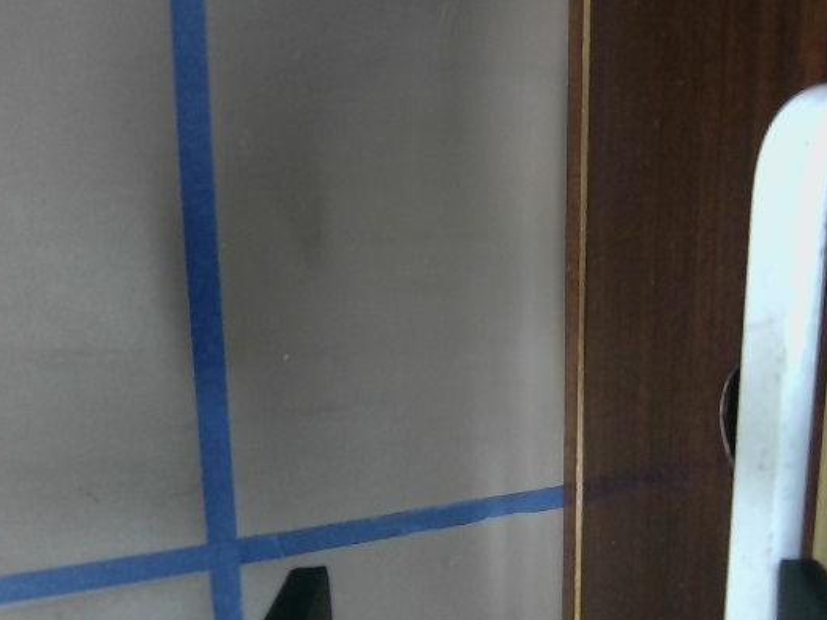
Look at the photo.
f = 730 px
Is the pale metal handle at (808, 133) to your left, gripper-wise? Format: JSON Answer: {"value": false}
